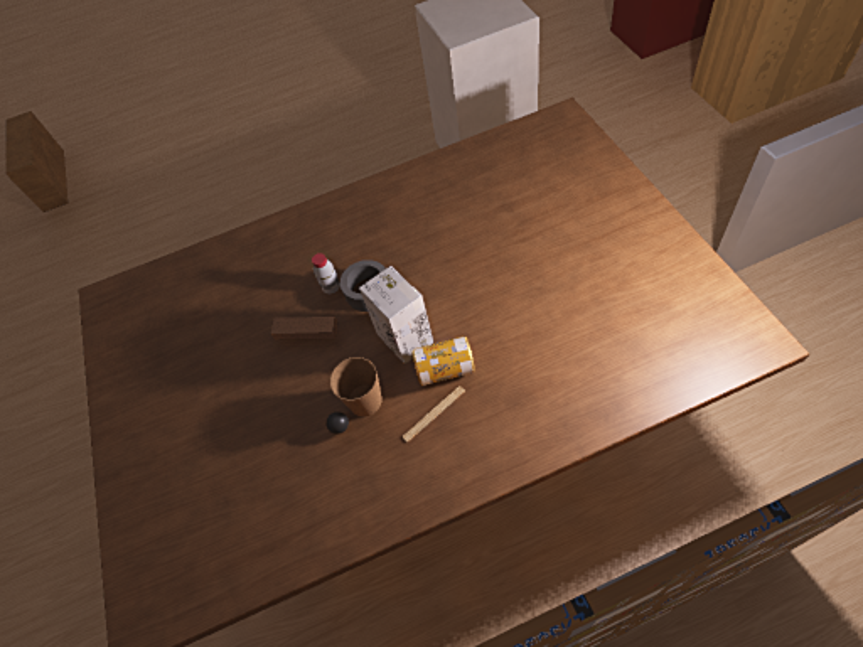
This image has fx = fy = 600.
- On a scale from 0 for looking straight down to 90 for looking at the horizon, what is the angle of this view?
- ~33 degrees
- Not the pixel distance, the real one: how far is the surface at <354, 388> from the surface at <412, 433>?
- ~0.154 m
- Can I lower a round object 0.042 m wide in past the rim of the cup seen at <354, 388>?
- yes
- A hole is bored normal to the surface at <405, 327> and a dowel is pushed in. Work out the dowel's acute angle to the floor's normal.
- ~90 degrees
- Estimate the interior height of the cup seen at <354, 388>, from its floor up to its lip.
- ~0.092 m
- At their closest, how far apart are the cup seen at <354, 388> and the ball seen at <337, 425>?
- ~0.014 m
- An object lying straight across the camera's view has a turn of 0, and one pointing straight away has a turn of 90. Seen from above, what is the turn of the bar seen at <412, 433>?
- ~42 degrees
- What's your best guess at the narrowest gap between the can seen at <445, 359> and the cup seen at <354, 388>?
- ~0.074 m
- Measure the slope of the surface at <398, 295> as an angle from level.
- ~0 degrees
